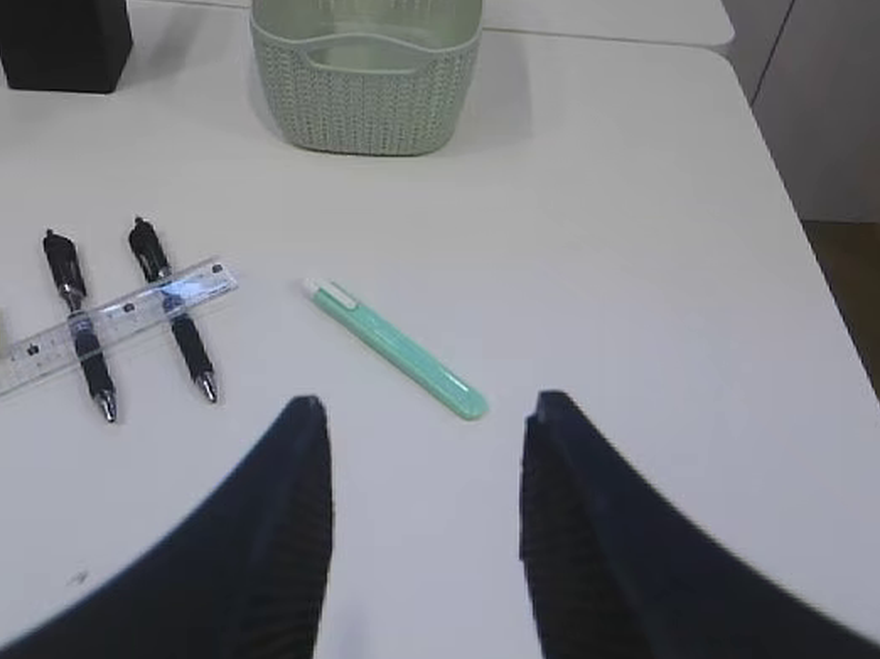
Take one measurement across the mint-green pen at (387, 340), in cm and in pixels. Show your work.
Physical size ≈ 12.5 cm
Endpoints: (310, 280), (483, 415)
Size in the image = √((483 − 310)² + (415 − 280)²) = 219 px
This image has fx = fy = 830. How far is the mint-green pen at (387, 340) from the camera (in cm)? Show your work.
Depth = focal length × physical size / size in the image = 830 × 12.5 / 219 = 47.4 cm
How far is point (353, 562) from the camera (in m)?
0.37
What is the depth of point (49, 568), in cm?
35.6
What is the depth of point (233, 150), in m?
0.57
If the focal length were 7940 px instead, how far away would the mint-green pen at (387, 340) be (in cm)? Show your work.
Depth = focal length × physical size / size in the image = 7940 × 12.5 / 219 = 453.2 cm
